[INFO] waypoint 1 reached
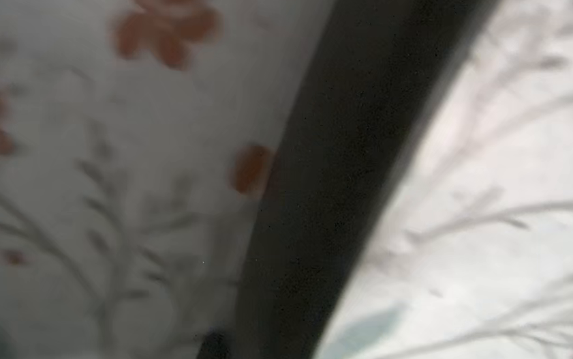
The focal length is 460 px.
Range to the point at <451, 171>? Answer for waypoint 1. The depth is 90 millimeters.
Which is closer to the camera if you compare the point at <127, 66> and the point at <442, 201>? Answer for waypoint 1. The closer one is the point at <127, 66>.
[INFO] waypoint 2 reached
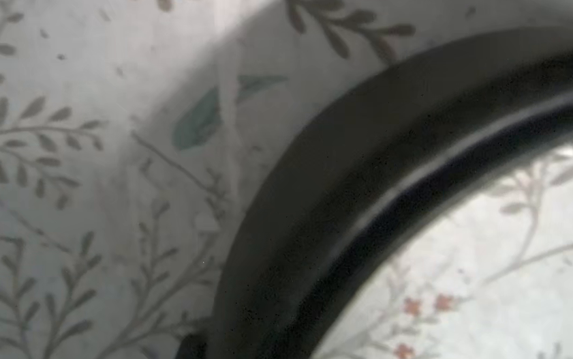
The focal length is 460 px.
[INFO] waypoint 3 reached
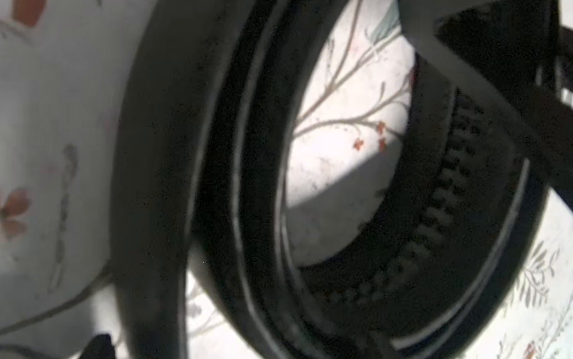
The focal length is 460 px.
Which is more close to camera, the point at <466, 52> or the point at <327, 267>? The point at <466, 52> sits closer.
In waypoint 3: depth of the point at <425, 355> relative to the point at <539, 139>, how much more 30 millimeters, approximately.
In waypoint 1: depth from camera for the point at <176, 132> It's about 77 millimeters away.
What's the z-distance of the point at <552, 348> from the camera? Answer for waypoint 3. Close to 283 millimeters.
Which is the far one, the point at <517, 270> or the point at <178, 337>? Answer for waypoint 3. The point at <517, 270> is the farther one.
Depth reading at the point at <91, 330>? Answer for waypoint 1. 94 millimeters.
